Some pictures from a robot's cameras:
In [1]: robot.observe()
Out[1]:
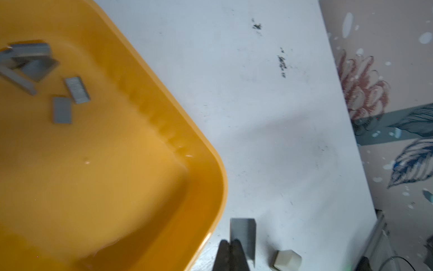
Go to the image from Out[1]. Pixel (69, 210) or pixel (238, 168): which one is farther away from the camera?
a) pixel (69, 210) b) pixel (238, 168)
b
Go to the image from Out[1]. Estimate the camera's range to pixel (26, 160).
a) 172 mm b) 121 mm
a
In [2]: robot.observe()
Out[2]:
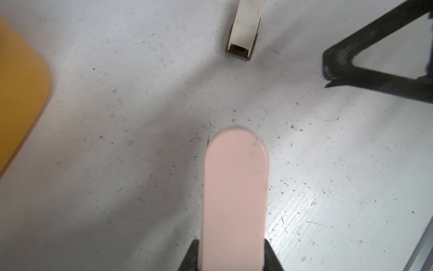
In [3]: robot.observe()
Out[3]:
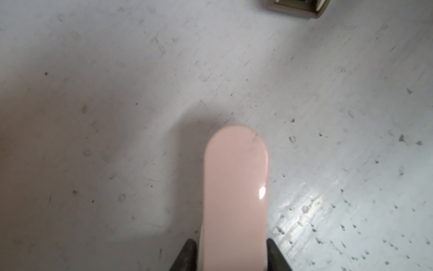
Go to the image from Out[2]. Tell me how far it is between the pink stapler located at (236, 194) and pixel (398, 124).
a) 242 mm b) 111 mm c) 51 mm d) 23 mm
a
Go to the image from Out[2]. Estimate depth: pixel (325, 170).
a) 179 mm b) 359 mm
a
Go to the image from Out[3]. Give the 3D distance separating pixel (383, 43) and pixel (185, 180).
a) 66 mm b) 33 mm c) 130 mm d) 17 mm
c
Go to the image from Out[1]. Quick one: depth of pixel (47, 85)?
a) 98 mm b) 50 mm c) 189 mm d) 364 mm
c
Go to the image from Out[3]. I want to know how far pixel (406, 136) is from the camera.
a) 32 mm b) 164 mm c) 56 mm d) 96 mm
d
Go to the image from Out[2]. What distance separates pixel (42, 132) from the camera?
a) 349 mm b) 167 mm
b
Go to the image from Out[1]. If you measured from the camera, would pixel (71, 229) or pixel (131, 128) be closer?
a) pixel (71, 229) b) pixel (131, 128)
a
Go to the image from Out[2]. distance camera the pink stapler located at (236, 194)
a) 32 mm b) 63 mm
b
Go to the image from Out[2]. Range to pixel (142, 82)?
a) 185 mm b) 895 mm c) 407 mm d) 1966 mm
a
